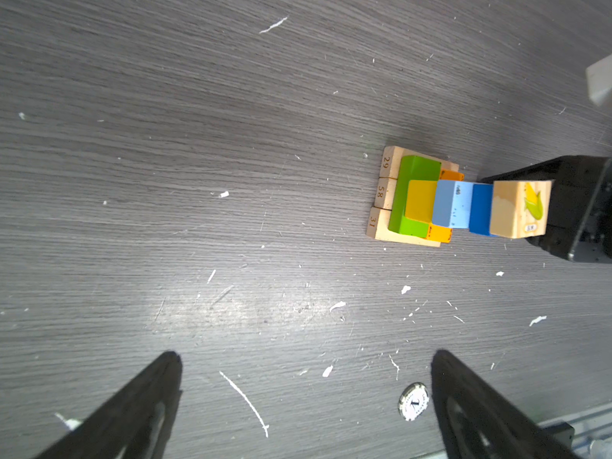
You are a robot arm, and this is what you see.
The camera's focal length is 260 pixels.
Question: The tower at pixel <444, 203> — depth?
[A] 172mm [B] 79mm
Answer: [A] 172mm

Question: how far away is the tower at pixel <444, 203> from pixel <32, 66>
[A] 256mm [B] 142mm
Answer: [A] 256mm

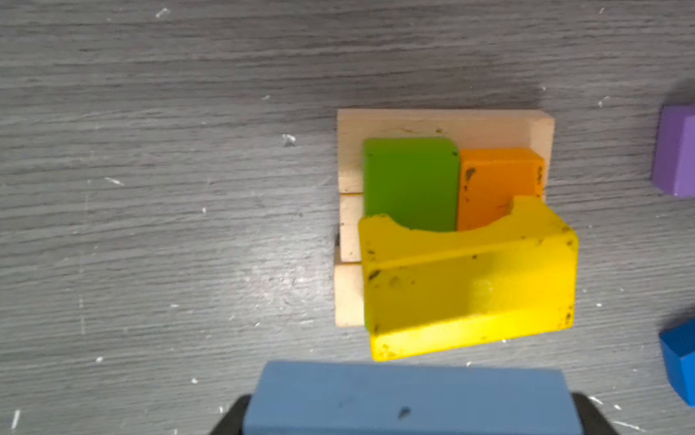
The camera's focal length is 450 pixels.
Question: The orange brick at pixel <500, 187> — depth?
[A] 552mm [B] 276mm [C] 138mm
Answer: [C] 138mm

Question: how far away is the yellow brick at pixel <472, 290> from the orange brick at pixel <500, 187>
[A] 36mm [B] 10mm [C] 5mm [D] 19mm
Answer: [A] 36mm

